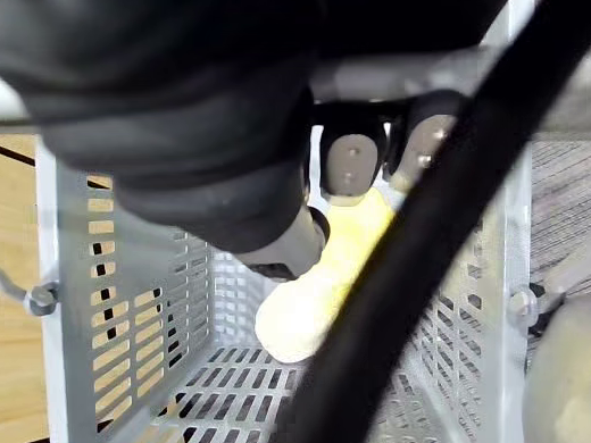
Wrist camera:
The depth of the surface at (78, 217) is 0.215 meters.
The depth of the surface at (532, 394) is 0.161 meters.
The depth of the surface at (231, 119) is 0.054 meters.
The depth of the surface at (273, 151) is 0.064 meters.
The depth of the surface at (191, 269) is 0.352 meters.
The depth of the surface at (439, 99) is 0.082 meters.
